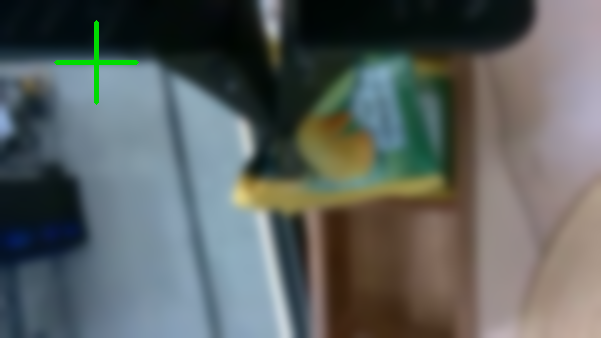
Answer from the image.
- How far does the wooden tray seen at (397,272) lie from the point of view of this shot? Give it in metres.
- 0.192 meters
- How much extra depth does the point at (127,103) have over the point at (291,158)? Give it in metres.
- 1.582 meters
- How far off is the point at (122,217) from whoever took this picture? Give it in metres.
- 1.756 meters
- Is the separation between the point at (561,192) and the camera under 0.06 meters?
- no
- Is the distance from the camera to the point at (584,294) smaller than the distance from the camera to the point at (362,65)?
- no
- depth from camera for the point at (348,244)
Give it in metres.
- 0.206 meters
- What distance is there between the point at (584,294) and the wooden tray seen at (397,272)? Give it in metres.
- 0.089 meters
